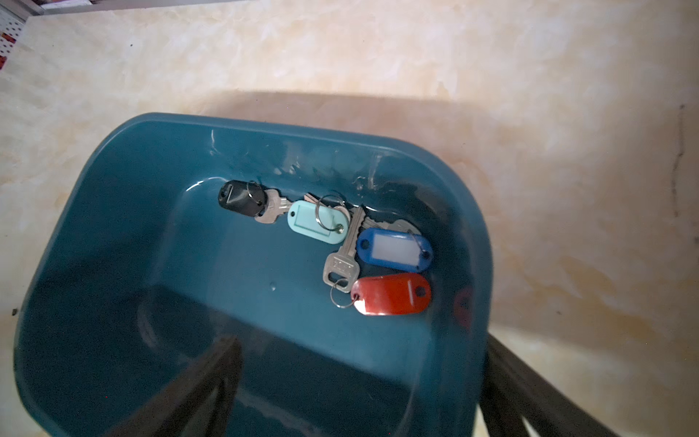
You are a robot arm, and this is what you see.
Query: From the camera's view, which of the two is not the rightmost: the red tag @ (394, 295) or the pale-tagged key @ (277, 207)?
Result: the pale-tagged key
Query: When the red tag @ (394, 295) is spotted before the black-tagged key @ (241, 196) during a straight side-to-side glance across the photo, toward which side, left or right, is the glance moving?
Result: left
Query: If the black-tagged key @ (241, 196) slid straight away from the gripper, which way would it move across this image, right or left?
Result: left
